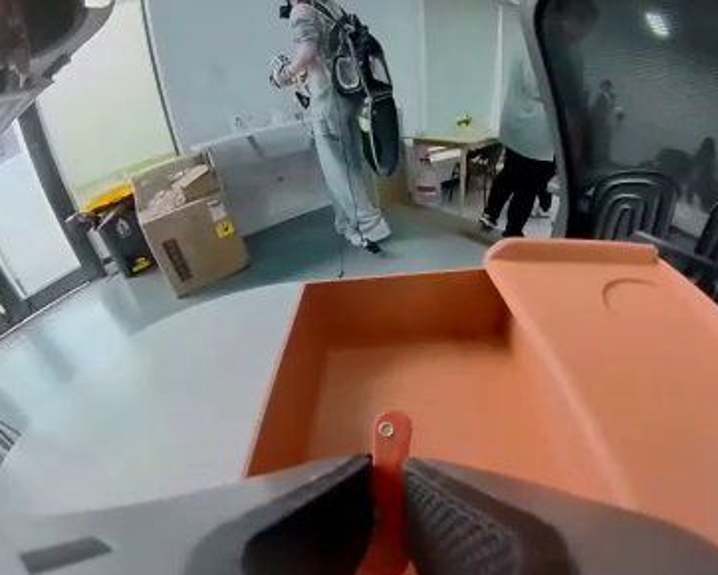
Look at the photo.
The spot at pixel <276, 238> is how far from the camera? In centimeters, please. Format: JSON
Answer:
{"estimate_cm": 236}
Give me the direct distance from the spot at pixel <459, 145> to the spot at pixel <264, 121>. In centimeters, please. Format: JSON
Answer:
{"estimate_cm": 169}
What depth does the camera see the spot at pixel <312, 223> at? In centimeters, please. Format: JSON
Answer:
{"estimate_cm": 254}
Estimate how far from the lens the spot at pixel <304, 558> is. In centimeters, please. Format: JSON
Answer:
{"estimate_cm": 6}
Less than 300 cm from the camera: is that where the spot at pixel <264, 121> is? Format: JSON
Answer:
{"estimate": true}
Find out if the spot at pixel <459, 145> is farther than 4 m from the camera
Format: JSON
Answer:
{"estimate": false}
